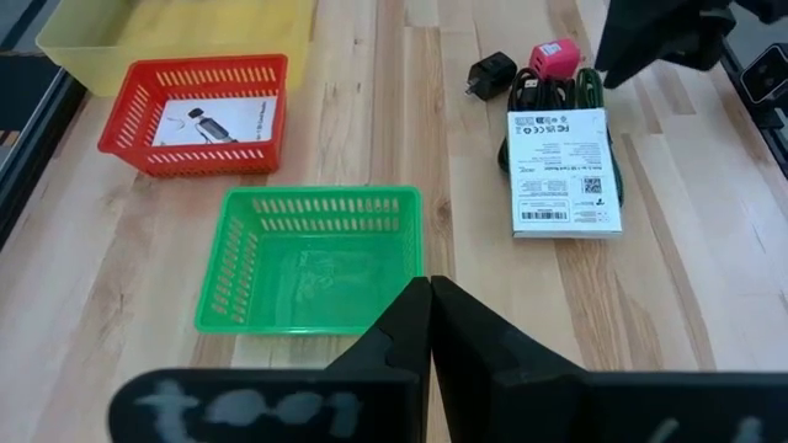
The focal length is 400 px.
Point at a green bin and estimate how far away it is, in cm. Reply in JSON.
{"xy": [315, 262], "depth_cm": 34.0}
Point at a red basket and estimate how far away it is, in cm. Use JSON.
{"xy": [217, 78], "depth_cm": 39.1}
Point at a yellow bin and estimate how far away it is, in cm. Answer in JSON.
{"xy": [102, 35], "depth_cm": 46.2}
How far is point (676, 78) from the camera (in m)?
0.444
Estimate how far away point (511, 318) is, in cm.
31.7
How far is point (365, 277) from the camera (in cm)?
33.2
